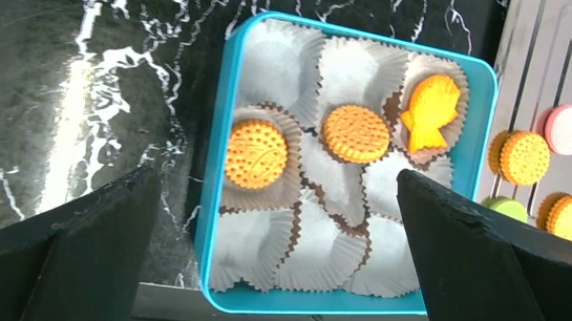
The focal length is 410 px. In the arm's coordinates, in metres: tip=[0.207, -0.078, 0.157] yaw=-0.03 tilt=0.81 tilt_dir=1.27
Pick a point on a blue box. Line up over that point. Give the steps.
Blue box: pixel (240, 299)
Where the gripper would land: (227, 135)
Offset right in the image ≈ 0.005 m
Offset up in the image ≈ -0.104 m
Image right, in the arm's axes = (cos(yaw), sin(yaw)) = (cos(-0.03), sin(-0.03)) = (1.000, -0.030)
Image up, in the arm's axes = (-sin(yaw), cos(yaw)) = (0.030, 1.000)
Move = offset right × image right + offset up × image up = 0.005 × (1.000, -0.030) + (-0.104) × (0.030, 1.000) = (0.002, -0.104) m
Goal = tip + move = (0.207, -0.078) + (0.002, -0.104) = (0.209, -0.182) m
Length of the move = √(0.002² + (-0.104)²) = 0.104 m
Lined up to begin with (within 0.02 m)? 0.104 ≥ 0.02, so no
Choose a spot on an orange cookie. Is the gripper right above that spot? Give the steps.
Orange cookie: pixel (355, 132)
Where the gripper would land: (227, 135)
Offset right in the image ≈ 0.087 m
Offset up in the image ≈ 0.003 m
Image right, in the arm's axes = (cos(yaw), sin(yaw)) = (cos(-0.03), sin(-0.03)) = (1.000, -0.030)
Image up, in the arm's axes = (-sin(yaw), cos(yaw)) = (0.030, 1.000)
Move = offset right × image right + offset up × image up = 0.087 × (1.000, -0.030) + 0.003 × (0.030, 1.000) = (0.087, 0.000) m
Goal = tip + move = (0.207, -0.078) + (0.087, 0.000) = (0.294, -0.078) m
Length of the move = √(0.087² + 0.000²) = 0.087 m
Lined up (within 0.02 m)? 0.087 ≥ 0.02, so no
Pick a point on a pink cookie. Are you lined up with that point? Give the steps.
Pink cookie: pixel (565, 131)
Where the gripper would land: (227, 135)
Offset right in the image ≈ 0.306 m
Offset up in the image ≈ -0.002 m
Image right, in the arm's axes = (cos(yaw), sin(yaw)) = (cos(-0.03), sin(-0.03)) = (1.000, -0.030)
Image up, in the arm's axes = (-sin(yaw), cos(yaw)) = (0.030, 1.000)
Move = offset right × image right + offset up × image up = 0.306 × (1.000, -0.030) + (-0.002) × (0.030, 1.000) = (0.306, -0.011) m
Goal = tip + move = (0.207, -0.078) + (0.306, -0.011) = (0.513, -0.089) m
Length of the move = √(0.306² + (-0.011)²) = 0.306 m
Lined up (within 0.02 m)? 0.306 ≥ 0.02, so no
